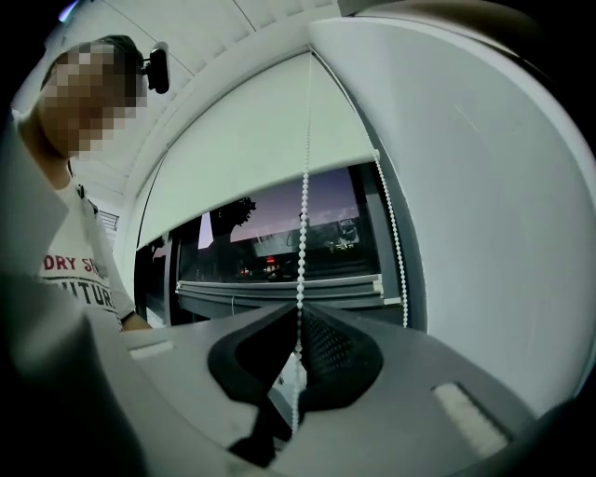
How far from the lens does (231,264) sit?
414 mm

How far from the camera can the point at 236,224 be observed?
1.464 ft

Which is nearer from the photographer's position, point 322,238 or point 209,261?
point 322,238

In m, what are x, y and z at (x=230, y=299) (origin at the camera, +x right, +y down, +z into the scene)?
(-0.205, 0.185, 0.364)

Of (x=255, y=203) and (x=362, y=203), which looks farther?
(x=255, y=203)

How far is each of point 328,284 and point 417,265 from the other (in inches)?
6.77

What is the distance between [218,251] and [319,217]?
1.212ft

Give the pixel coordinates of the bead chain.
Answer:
(304, 233)

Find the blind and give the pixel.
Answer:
(252, 148)

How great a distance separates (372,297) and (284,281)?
0.20m

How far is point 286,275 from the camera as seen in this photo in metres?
0.33

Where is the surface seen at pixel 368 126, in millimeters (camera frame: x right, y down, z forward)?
(169, -276, 282)

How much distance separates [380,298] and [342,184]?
0.876 ft

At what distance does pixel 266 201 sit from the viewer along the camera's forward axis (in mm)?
417

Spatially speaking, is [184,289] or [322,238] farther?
[184,289]

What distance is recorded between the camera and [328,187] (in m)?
0.34

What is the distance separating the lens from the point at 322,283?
0.941ft

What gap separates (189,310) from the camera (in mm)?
449

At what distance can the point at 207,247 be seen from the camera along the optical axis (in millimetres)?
481
